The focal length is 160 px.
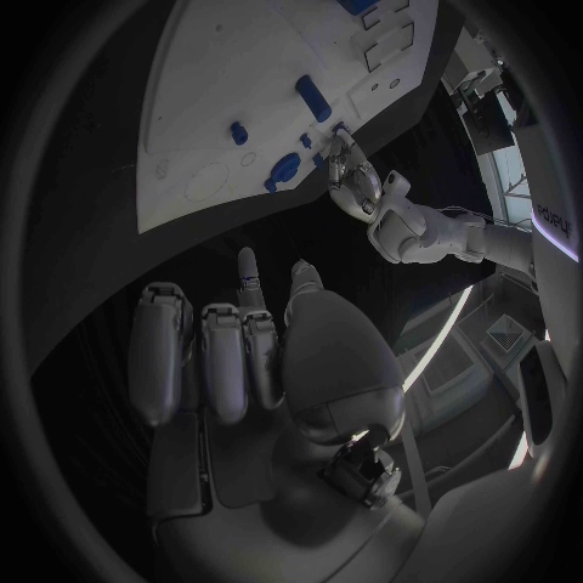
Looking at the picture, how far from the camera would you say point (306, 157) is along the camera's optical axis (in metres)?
0.290

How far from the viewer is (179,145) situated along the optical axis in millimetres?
90

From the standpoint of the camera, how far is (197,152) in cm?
12.6

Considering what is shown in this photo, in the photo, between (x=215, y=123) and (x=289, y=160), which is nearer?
(x=215, y=123)

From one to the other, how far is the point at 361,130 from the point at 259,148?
11.36 inches

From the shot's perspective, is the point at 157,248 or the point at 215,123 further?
the point at 157,248

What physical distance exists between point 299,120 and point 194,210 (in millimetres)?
181

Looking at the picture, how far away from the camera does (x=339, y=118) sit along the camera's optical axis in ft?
0.659

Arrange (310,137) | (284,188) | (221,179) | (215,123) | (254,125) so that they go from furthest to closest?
1. (284,188)
2. (310,137)
3. (221,179)
4. (254,125)
5. (215,123)

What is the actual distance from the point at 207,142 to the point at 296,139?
16.0 cm

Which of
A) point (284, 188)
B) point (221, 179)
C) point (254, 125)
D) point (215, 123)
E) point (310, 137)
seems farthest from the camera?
point (284, 188)

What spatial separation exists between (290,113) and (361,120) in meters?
0.218

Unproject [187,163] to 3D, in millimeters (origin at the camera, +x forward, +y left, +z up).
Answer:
(128, 104, 105)

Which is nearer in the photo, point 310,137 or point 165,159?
point 165,159

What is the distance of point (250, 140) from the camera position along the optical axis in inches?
5.69

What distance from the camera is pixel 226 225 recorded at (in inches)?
14.06

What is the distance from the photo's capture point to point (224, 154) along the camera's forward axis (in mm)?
155

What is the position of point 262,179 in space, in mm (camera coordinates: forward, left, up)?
(268, 47, 163)

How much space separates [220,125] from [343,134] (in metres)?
0.214

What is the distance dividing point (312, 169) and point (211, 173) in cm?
29.3

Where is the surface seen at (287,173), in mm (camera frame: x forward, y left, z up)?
(264, 2, 170)

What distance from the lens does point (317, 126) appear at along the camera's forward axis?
19.6 centimetres

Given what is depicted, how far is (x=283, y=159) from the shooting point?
0.242 metres
